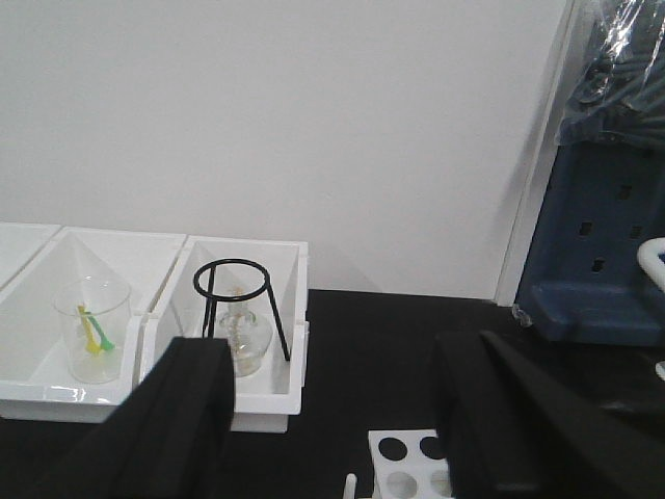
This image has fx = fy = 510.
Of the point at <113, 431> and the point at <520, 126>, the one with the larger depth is the point at <520, 126>.
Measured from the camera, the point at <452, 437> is 3.8 inches away.
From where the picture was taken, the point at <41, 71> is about 24.8 inches away.
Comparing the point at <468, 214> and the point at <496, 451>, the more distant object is the point at <468, 214>.
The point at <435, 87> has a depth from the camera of 25.5 inches.
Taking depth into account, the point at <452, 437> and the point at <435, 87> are 23.8 inches apart.
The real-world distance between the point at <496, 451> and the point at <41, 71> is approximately 28.0 inches.
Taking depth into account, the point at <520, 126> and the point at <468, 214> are 5.4 inches apart.
